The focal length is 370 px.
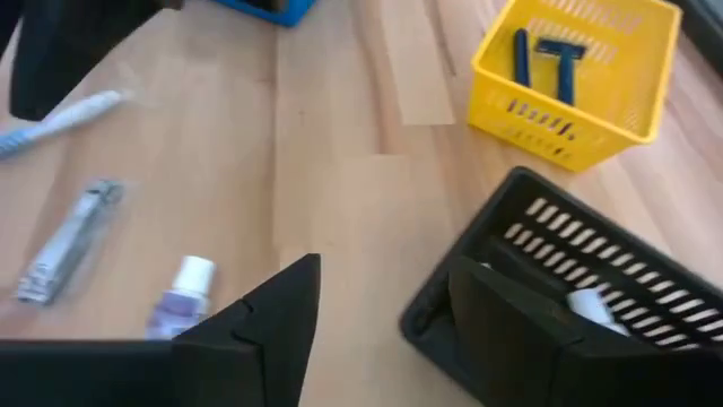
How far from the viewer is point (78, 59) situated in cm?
14.5

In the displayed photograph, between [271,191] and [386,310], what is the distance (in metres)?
0.103

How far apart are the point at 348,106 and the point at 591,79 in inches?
8.14

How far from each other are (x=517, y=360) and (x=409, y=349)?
0.443 feet

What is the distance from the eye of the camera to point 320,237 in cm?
22.4

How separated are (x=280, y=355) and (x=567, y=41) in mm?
346

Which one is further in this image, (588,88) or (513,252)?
(588,88)

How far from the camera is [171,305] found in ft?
0.597

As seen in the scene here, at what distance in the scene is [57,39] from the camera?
0.132 metres

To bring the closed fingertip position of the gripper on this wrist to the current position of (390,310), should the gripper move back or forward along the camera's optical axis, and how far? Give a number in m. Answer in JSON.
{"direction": "forward", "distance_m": 0.097}

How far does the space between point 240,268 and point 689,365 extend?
0.202 meters

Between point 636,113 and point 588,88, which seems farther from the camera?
point 588,88

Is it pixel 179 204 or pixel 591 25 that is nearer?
pixel 179 204

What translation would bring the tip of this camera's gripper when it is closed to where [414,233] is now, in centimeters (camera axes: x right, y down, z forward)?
(2.4, -0.1, 12.0)

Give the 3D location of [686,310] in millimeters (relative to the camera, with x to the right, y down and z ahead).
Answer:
(161, 51, 178)

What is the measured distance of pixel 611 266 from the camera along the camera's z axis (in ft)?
0.622

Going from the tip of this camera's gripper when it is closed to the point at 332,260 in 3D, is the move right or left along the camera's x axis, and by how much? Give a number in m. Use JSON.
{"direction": "left", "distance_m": 0.026}

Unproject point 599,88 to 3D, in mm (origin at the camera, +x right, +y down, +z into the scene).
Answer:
(198, -95, 299)

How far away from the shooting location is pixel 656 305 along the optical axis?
18.6 centimetres

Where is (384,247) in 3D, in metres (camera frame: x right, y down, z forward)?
(0.016, 0.025, 0.224)

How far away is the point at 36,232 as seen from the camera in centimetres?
21.2

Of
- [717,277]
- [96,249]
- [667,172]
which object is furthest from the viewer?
[667,172]

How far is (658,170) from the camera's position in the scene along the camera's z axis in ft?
0.879

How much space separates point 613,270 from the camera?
19.0cm

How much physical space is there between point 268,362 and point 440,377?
6.05 inches

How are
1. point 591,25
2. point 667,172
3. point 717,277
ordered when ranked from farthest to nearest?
1. point 591,25
2. point 667,172
3. point 717,277

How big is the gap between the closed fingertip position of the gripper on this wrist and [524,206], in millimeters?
123
